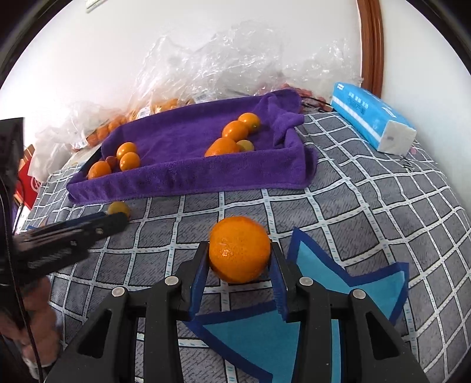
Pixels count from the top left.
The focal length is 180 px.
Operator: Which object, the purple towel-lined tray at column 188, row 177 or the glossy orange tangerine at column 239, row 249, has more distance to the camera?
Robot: The purple towel-lined tray
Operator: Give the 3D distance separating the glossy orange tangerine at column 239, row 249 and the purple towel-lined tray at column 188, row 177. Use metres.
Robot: Approx. 0.10 metres
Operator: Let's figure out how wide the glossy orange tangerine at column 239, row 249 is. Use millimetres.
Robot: Approx. 37 millimetres
